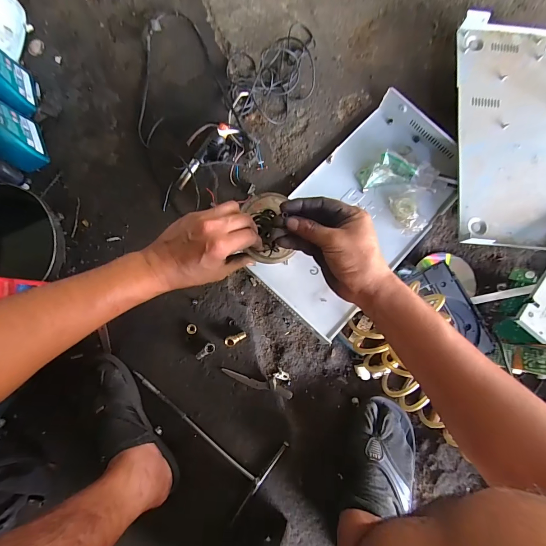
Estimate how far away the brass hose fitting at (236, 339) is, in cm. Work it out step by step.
Opposite edges: (224, 343), (246, 335)
Real size ≈ 4.5 cm
Size in the image = √((246 - 224)² + (343 - 335)²) = 23 px
Focal length ≈ 310 px
Depth = focal length · real size / size in the image = 310 · 4.5 / 23 = 60.7 cm
